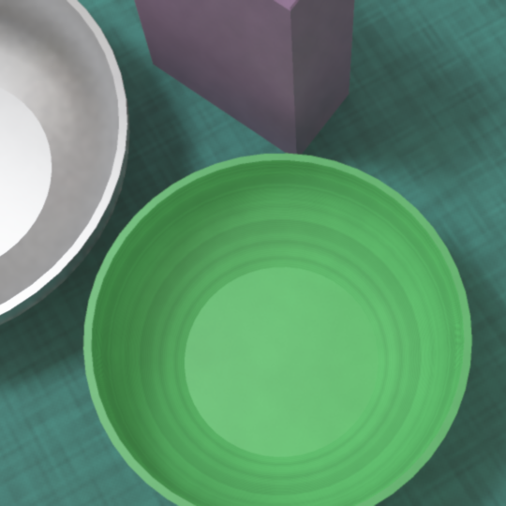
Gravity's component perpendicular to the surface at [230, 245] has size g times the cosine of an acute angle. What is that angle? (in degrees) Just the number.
43
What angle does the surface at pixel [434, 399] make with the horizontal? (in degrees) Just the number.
60
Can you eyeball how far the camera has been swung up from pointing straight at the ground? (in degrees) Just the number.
18
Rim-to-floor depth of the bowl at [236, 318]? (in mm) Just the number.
57
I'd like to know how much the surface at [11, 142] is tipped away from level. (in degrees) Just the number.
0
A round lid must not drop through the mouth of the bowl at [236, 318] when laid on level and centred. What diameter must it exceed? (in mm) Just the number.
171
